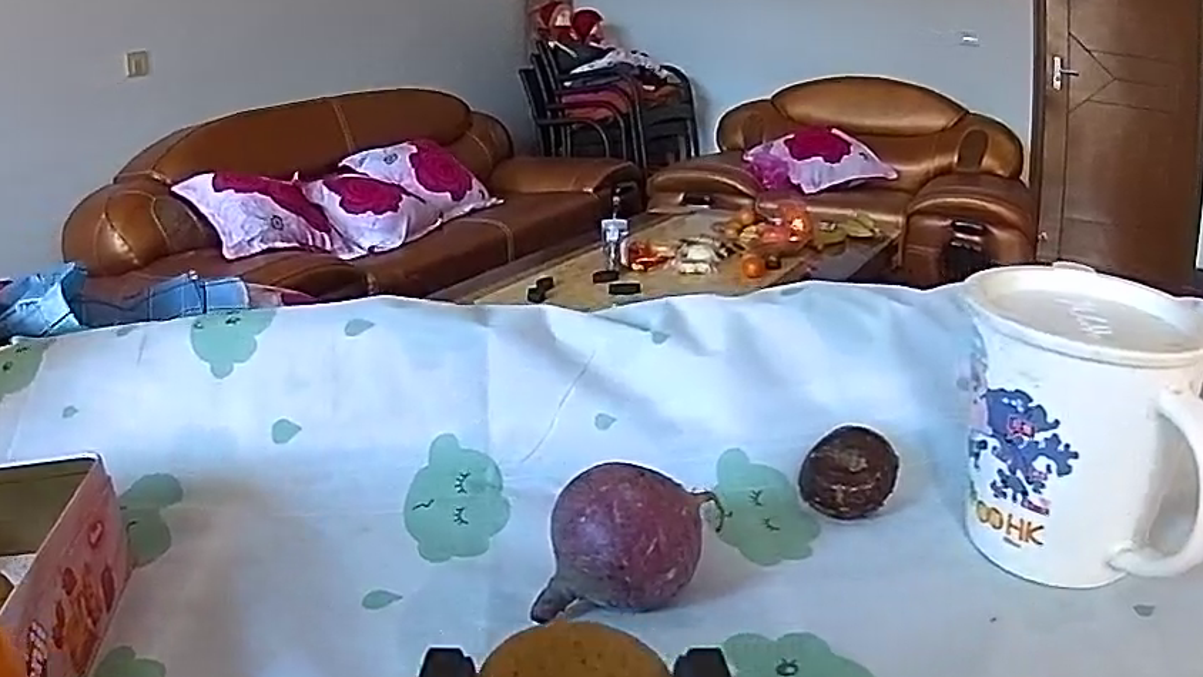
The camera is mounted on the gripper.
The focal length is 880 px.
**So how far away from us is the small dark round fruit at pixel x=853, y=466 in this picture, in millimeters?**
331 millimeters

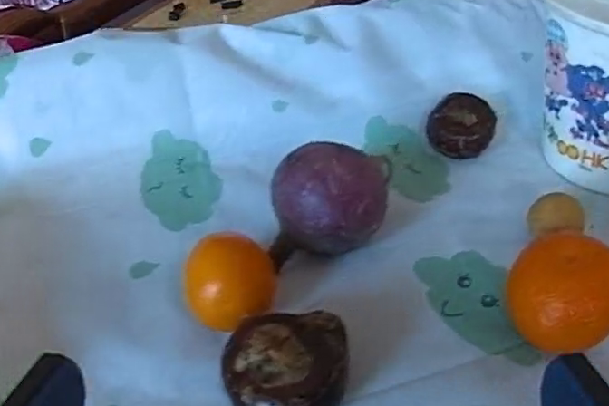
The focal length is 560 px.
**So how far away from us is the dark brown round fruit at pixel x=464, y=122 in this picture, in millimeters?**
295 millimeters

